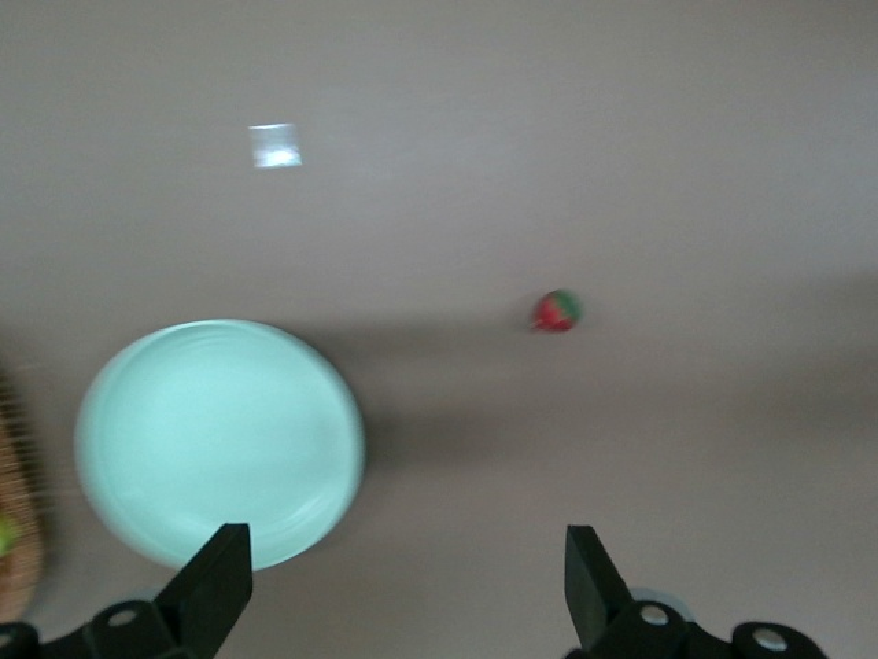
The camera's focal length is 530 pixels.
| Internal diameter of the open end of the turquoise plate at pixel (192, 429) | 7 inches |
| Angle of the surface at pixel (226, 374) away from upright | 88 deg |
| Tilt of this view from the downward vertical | 11 deg |
